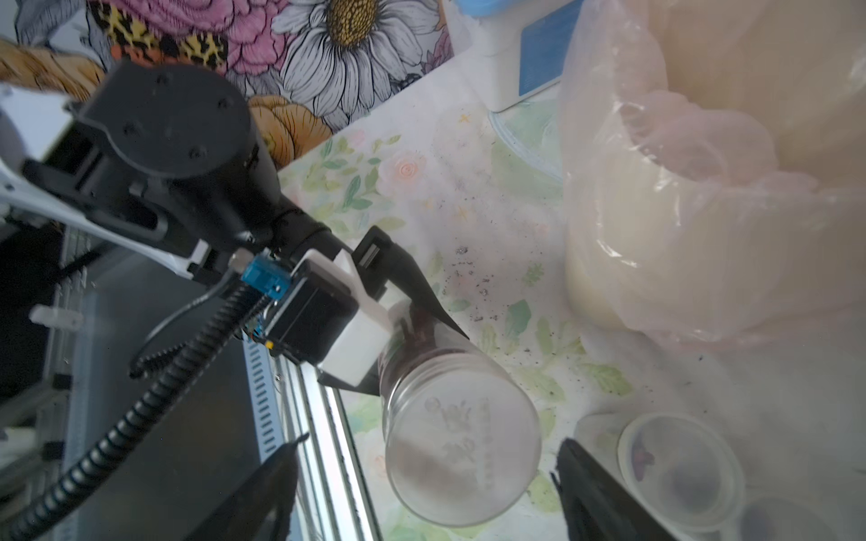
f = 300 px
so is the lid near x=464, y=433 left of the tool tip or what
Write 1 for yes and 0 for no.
0
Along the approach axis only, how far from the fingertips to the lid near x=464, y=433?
15mm
